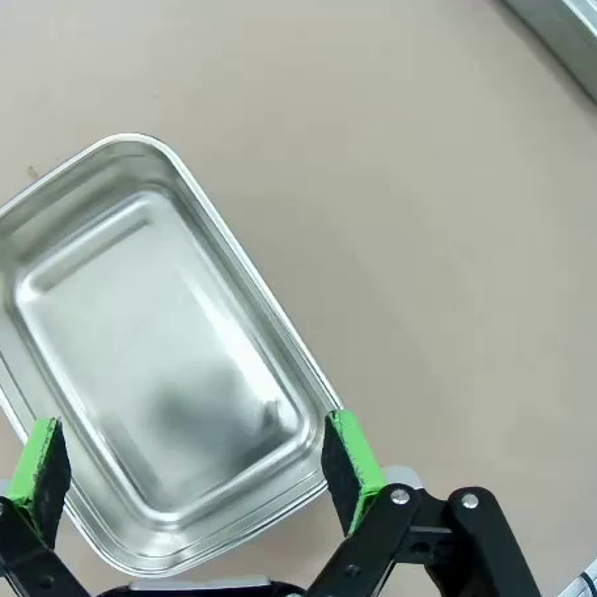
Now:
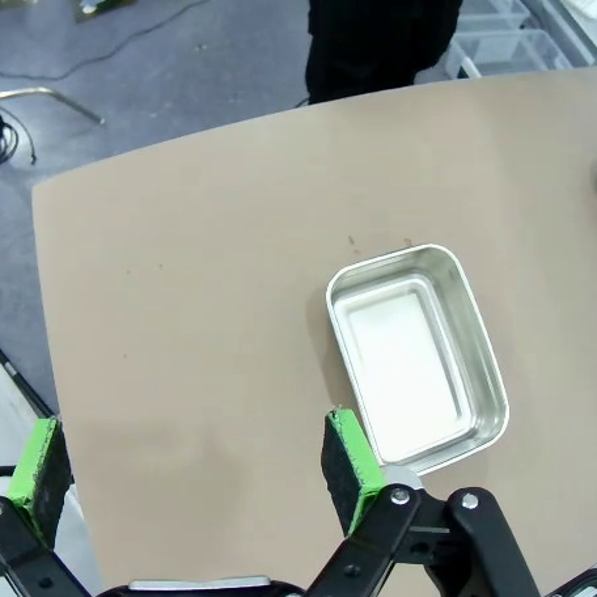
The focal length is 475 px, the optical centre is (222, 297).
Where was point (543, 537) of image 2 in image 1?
hidden
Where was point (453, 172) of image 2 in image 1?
[193, 9]
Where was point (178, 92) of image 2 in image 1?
hidden
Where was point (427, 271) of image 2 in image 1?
[156, 182]
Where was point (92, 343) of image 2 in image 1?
out of view
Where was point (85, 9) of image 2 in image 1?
out of view
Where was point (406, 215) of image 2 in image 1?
[116, 100]
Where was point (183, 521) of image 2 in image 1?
out of view
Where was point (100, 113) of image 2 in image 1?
out of view
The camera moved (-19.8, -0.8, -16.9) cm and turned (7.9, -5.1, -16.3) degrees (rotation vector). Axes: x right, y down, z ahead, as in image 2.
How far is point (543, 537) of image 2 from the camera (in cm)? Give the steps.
In image 1: hidden, so can't triangulate
Estimated depth: about 35.7 cm
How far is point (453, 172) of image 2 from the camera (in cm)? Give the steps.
In image 1: (193, 9)
Lens distortion: too large to triangulate
Estimated depth: about 46.6 cm
